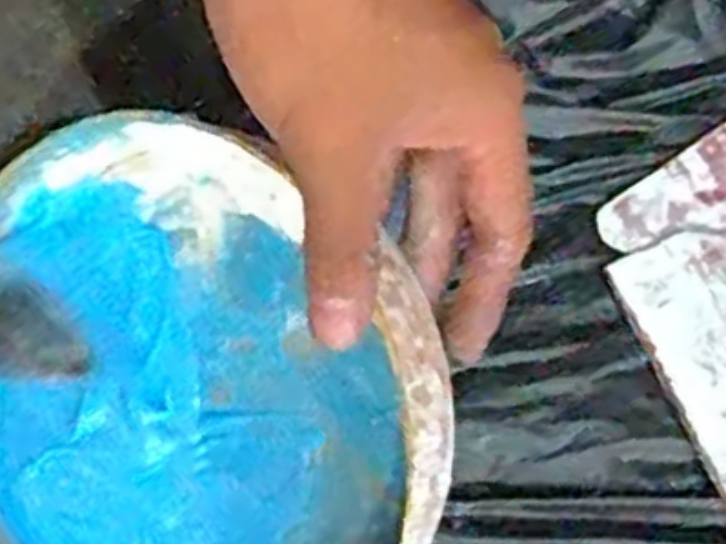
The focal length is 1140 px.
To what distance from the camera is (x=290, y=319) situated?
39.6 cm

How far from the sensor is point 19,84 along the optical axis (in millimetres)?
500

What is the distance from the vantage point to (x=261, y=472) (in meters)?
0.409

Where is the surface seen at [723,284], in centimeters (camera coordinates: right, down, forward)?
(14.7, 0.5, 46.7)

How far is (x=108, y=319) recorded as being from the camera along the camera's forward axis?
421mm

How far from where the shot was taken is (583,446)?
455 millimetres

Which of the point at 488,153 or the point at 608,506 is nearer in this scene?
the point at 488,153

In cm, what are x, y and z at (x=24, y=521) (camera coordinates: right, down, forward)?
(-12.7, 9.3, 42.4)

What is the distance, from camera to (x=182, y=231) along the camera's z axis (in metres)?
0.413

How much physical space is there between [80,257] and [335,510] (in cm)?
13.3

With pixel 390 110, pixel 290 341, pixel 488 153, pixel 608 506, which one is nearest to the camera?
pixel 390 110

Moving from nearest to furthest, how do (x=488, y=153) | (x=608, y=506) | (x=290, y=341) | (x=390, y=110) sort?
(x=390, y=110), (x=488, y=153), (x=290, y=341), (x=608, y=506)

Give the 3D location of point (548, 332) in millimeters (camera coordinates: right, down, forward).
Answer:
(75, 24, 463)

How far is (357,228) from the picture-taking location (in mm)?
306

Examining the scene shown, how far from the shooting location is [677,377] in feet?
1.509

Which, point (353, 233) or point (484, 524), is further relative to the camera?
point (484, 524)

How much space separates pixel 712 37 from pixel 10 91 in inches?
12.08

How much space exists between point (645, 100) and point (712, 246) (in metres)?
0.069

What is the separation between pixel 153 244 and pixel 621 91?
21.0 centimetres

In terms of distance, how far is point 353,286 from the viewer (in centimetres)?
31.7

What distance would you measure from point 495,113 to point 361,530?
0.161 metres

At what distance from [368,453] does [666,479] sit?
0.135m
